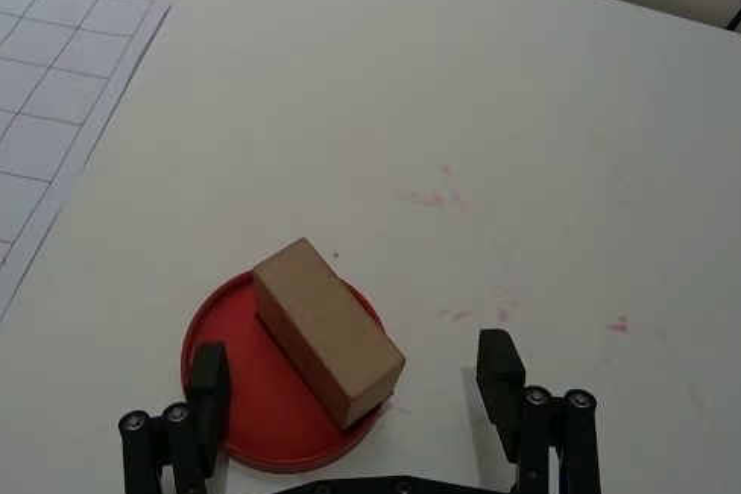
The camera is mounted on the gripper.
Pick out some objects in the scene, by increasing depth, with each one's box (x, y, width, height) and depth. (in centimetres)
- wooden block: [252, 239, 153, 188], 16.3 cm
- red round lid: [181, 272, 199, 201], 17.8 cm

